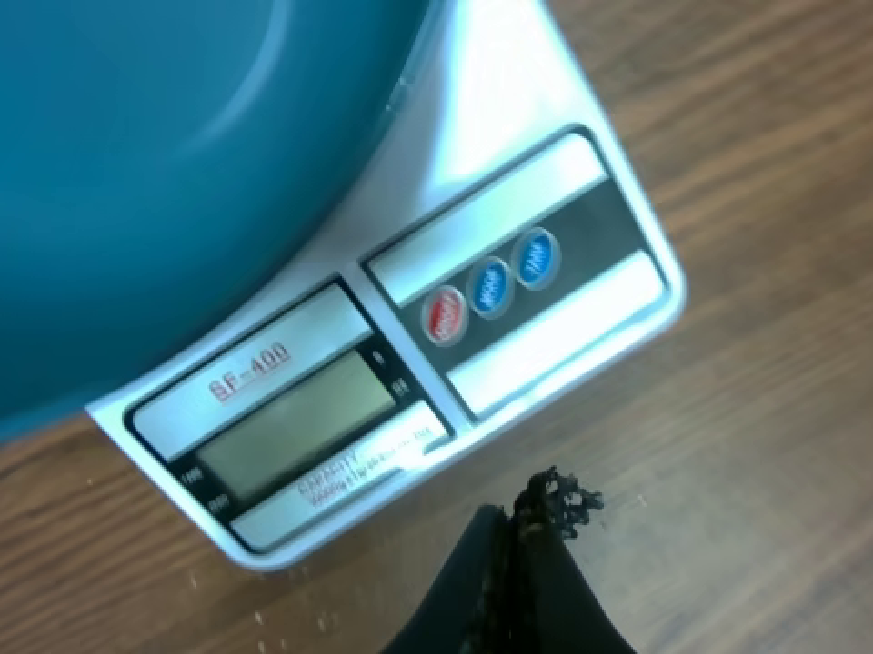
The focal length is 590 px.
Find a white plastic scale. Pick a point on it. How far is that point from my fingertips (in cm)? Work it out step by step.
Where the fingertips would meet: pixel (512, 537), depth ≈ 9.5 cm
White plastic scale: pixel (486, 275), depth ≈ 15.6 cm
Ahead = object depth − fingertip depth = 15.6 − 9.5 = 6.1 cm
Right of the fingertips ≈ -0.7 cm
Down from the fingertips ≈ -4.8 cm
Distance = √(ahead² + right² + down²) = √(6.1² + (-0.7)² + (-4.8)²) = 7.8 cm
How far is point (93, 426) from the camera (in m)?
0.171
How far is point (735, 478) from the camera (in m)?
0.198
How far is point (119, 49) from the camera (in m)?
0.141
